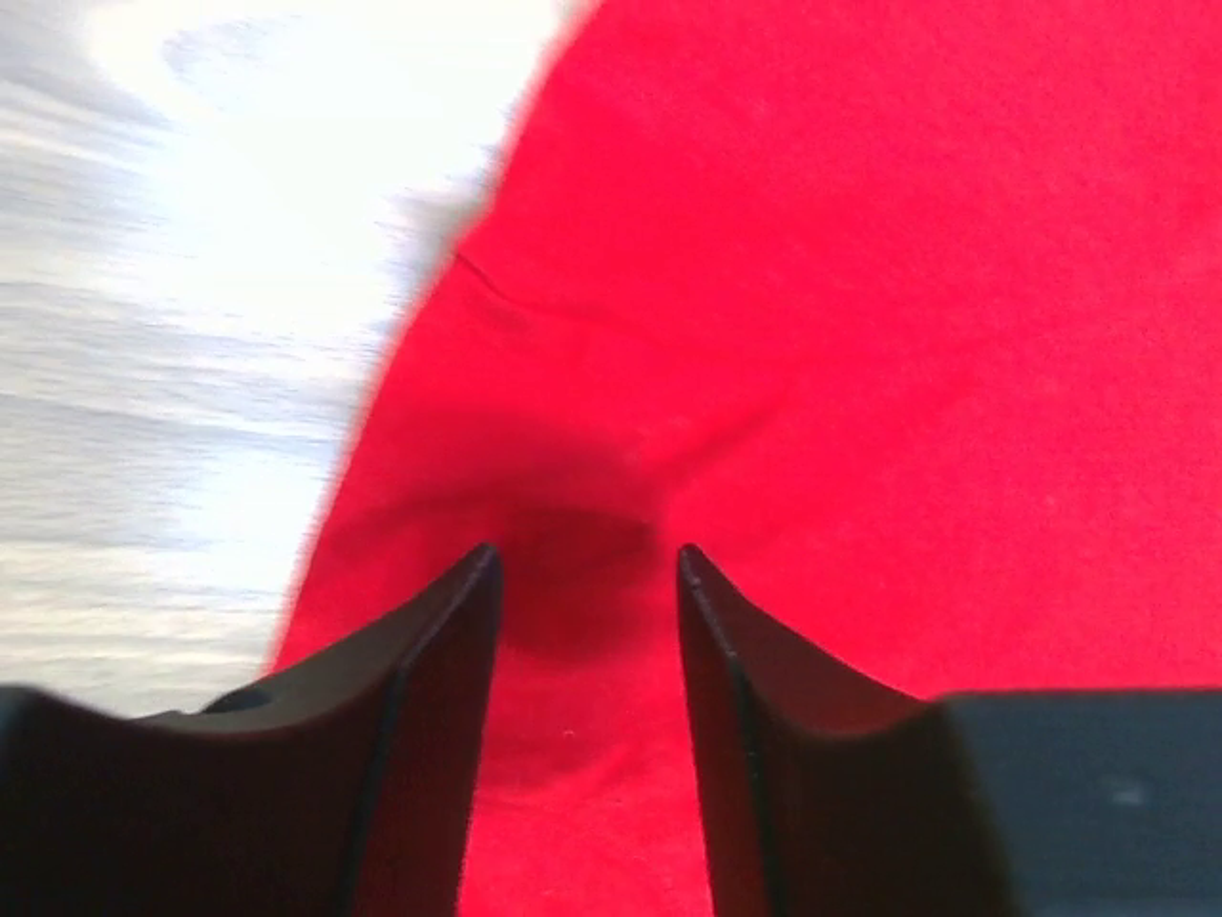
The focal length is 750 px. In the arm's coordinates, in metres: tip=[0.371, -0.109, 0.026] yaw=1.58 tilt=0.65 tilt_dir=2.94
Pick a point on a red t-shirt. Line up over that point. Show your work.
Red t-shirt: pixel (833, 291)
Where the gripper would land: (579, 548)
Offset right in the image ~ 0.051 m
Offset up in the image ~ 0.053 m
Image right, in the arm's axes = (cos(yaw), sin(yaw)) = (cos(1.58), sin(1.58)) = (-0.009, 1.000)
Image up, in the arm's axes = (-sin(yaw), cos(yaw)) = (-1.000, -0.009)
Move = offset right * image right + offset up * image up = 0.051 * (-0.009, 1.000) + 0.053 * (-1.000, -0.009) = (-0.053, 0.051) m
New position = tip + move = (0.371, -0.109) + (-0.053, 0.051) = (0.318, -0.058) m
Distance to move = sqrt((-0.053)**2 + 0.051**2) = 0.074 m
Lined up already (within 0.02 m)? 0.074 >= 0.02, so no
